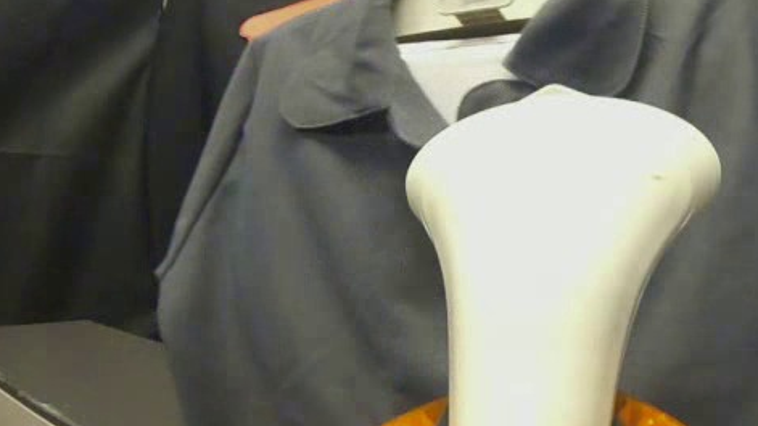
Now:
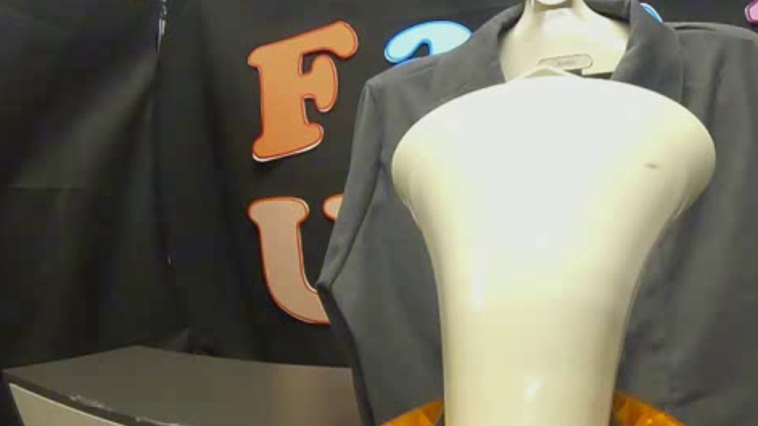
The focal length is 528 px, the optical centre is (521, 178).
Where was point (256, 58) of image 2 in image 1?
[249, 27]
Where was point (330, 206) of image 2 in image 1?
hidden
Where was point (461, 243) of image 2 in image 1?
moved
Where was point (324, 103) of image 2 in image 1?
hidden
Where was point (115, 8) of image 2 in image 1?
out of view
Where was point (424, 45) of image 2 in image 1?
hidden
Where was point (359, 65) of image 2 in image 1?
hidden
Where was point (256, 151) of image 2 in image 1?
hidden
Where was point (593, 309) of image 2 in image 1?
moved
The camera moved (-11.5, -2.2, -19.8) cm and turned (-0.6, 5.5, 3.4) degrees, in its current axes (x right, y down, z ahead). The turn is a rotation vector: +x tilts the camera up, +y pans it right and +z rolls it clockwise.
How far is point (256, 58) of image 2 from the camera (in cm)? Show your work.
Same point in image 1: (249, 27)
Lens distortion: too large to triangulate
Depth ≈ 126.6 cm
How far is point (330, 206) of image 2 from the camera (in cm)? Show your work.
Same point in image 1: hidden, so can't triangulate
Depth ≈ 120.5 cm
